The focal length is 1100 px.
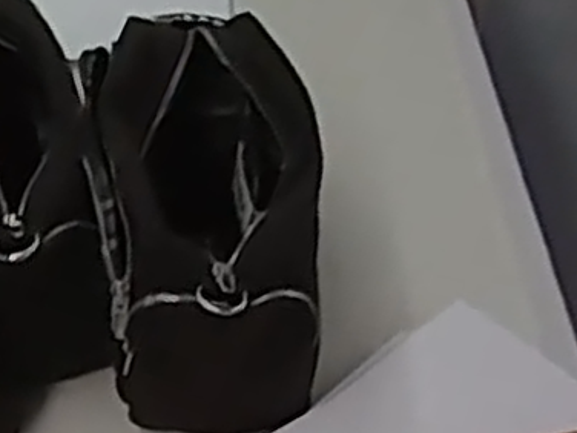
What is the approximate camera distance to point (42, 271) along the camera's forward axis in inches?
23.33

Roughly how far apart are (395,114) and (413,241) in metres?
0.12

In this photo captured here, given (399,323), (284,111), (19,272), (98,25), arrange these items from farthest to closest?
(98,25) → (399,323) → (284,111) → (19,272)

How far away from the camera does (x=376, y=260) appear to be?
40.05 inches

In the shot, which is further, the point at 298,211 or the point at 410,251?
the point at 410,251

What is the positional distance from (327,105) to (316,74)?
32mm

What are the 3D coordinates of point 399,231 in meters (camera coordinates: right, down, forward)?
(0.102, 0.013, 1.026)

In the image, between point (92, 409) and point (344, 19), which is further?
point (344, 19)

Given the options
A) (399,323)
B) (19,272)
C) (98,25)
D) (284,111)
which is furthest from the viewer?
(98,25)

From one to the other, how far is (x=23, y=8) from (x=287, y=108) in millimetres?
203

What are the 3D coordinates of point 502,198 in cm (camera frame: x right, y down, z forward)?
(19.9, -1.7, 104.0)

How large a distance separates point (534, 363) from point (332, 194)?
0.38 metres

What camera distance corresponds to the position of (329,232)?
3.313 feet

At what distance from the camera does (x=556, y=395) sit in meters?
0.66

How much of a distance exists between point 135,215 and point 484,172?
0.52 m

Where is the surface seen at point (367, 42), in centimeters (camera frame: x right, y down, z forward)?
(7.3, -16.1, 102.4)

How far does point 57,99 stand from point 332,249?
38.5cm

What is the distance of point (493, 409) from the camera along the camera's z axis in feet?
2.14

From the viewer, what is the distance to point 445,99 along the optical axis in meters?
1.03

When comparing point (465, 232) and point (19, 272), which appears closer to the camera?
point (19, 272)

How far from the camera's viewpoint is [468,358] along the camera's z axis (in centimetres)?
66.9

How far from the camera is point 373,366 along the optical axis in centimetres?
66.4

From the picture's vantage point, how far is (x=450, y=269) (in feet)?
3.38
